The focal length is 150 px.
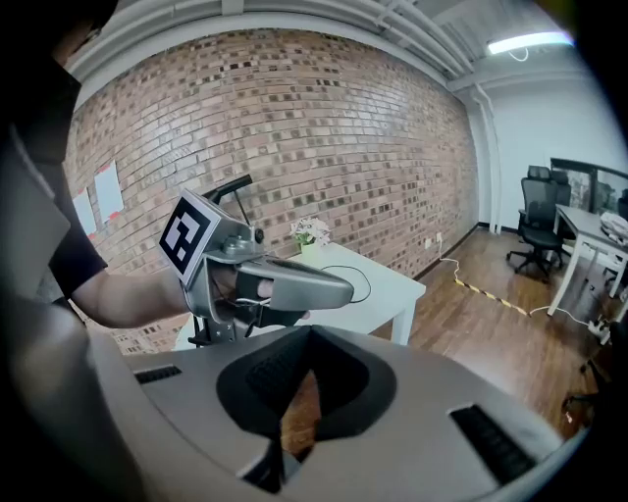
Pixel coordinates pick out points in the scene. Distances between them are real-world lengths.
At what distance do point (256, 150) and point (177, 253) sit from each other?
74.5cm

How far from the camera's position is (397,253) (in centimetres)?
114.9

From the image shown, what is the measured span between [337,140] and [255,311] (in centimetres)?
95.0

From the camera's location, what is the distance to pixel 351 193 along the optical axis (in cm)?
86.6

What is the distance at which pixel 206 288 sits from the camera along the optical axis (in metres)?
0.098

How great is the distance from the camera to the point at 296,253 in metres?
0.843

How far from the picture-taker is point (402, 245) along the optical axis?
1.148m

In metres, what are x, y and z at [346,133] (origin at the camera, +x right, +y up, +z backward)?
(0.207, 0.708, -0.752)

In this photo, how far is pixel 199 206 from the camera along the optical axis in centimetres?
9.9

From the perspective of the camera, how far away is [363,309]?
0.365 meters

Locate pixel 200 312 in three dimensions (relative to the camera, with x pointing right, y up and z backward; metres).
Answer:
(-0.093, -0.052, -0.100)

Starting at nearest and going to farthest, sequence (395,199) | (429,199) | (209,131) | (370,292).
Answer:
(370,292) → (209,131) → (395,199) → (429,199)

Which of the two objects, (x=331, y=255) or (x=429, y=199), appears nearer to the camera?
(x=331, y=255)

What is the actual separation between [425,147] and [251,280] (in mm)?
1704

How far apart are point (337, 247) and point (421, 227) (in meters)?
0.985

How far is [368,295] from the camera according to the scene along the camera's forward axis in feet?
1.337

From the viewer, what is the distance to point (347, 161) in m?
0.801

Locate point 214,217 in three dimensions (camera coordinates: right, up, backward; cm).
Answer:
(-7.3, 2.4, -9.7)

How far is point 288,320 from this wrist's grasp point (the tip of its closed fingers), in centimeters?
6.8

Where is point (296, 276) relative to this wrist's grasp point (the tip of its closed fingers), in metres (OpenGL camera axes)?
(-0.006, 0.031, -0.011)

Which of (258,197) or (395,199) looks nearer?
(258,197)

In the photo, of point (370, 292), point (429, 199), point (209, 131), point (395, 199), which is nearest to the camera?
point (370, 292)

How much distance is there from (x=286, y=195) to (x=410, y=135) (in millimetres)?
1179

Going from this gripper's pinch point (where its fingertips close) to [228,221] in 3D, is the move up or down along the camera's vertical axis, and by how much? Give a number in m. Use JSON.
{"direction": "up", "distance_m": 0.077}

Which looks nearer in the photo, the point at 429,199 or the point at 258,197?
the point at 258,197

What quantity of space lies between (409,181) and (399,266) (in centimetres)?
72.4

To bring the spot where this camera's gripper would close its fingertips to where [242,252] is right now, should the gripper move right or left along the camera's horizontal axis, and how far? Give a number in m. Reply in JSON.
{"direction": "left", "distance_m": 0.058}
